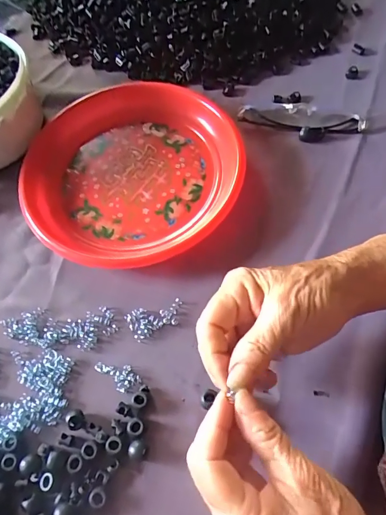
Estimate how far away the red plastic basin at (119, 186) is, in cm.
40.3
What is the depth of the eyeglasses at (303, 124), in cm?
42.8
